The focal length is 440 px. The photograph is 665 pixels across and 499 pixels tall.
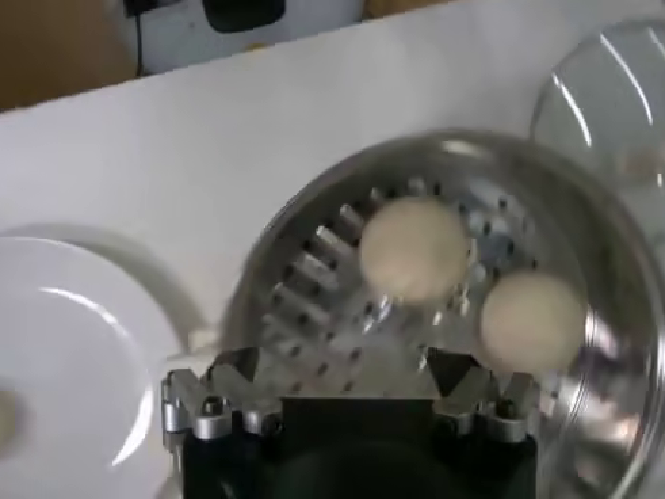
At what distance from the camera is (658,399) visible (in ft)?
0.95

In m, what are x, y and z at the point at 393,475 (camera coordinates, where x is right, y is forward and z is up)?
(0.017, 0.126, -0.064)

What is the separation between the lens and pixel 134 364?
444mm

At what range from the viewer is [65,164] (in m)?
0.44

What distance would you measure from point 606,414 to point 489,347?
0.298ft

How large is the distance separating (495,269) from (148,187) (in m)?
0.34

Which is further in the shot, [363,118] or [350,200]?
[363,118]

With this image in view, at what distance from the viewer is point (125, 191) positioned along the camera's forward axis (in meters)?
0.45

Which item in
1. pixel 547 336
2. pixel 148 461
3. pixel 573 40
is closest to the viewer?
pixel 547 336

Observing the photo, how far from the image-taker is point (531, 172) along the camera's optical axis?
308 mm

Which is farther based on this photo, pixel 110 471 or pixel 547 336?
pixel 110 471

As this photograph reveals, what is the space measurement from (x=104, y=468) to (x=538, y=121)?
1.963ft

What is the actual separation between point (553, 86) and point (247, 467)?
52.6cm

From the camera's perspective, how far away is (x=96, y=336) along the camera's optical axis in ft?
1.45

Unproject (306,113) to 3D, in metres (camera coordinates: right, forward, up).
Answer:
(-0.028, 0.471, 0.144)

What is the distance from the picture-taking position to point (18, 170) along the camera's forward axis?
1.425ft

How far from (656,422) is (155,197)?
1.497 feet

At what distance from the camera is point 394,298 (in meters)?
0.33

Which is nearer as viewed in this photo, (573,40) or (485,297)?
(485,297)

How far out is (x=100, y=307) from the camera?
1.431 ft

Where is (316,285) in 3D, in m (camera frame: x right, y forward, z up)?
(-0.012, 0.332, -0.027)

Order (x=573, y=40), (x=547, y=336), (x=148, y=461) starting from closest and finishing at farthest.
(x=547, y=336) → (x=148, y=461) → (x=573, y=40)

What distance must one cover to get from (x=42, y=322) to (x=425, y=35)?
1.644ft
